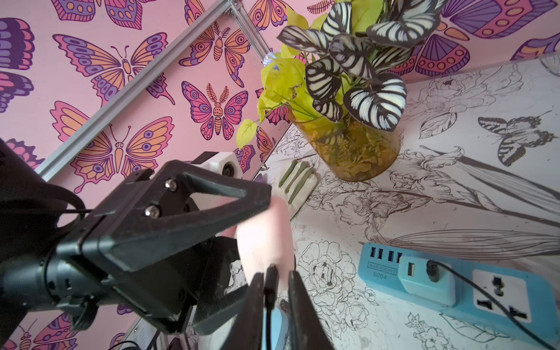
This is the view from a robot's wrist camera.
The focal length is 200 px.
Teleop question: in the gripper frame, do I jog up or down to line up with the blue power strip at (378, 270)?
Down.
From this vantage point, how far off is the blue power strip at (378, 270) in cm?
About 25 cm.
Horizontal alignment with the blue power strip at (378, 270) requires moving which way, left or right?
Right.
